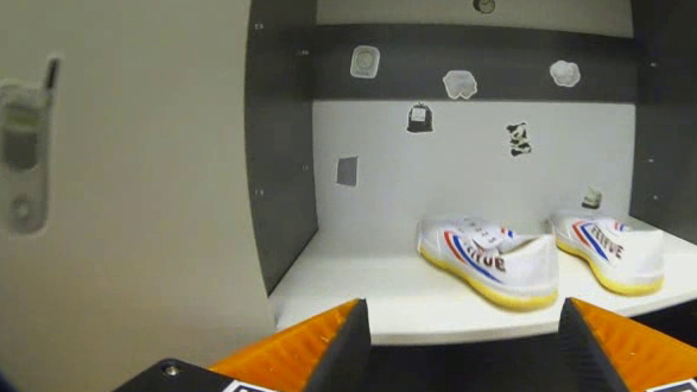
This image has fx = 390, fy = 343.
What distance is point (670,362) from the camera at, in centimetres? 8 centimetres from the camera.
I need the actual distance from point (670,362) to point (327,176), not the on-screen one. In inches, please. 20 inches or so.
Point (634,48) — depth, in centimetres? Maybe 41 centimetres.
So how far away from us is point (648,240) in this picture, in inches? It's roughly 10 inches from the lens.
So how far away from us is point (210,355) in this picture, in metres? Maybe 0.20 metres.
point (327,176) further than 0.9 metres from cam no
